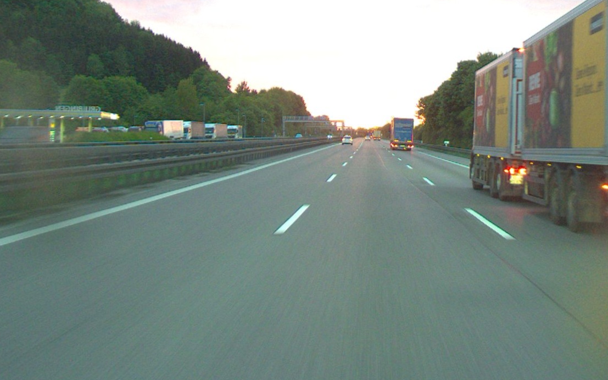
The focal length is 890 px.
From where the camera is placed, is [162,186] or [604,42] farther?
[162,186]

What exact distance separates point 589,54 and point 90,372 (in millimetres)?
10259

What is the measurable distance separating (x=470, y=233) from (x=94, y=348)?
378 inches

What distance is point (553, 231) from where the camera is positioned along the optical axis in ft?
52.1

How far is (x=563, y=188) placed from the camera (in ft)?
53.4

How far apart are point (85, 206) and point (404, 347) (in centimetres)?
1513

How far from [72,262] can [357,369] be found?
253 inches

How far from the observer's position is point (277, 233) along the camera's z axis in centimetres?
1517

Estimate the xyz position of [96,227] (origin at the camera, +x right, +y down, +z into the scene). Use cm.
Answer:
(-358, 60, 1598)

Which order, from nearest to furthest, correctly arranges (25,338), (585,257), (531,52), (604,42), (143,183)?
(25,338) < (585,257) < (604,42) < (531,52) < (143,183)

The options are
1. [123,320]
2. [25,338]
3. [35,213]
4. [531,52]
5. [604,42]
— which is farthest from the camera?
[531,52]

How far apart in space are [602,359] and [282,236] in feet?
28.9

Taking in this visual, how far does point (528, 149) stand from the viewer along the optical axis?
20.0m

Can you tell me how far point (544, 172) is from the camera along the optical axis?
18301 mm

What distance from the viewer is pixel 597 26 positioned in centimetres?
1343

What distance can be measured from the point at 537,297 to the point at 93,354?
4495 millimetres

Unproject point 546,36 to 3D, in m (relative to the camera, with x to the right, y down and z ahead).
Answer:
(4.86, -2.93, 17.31)

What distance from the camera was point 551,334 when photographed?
7.14 m

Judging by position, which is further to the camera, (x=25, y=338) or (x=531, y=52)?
(x=531, y=52)

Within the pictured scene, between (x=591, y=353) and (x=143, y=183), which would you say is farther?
(x=143, y=183)

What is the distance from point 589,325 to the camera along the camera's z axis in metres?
7.54

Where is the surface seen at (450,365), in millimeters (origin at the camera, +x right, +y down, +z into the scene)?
(1025, 1175, 6221)

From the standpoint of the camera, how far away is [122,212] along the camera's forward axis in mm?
18946
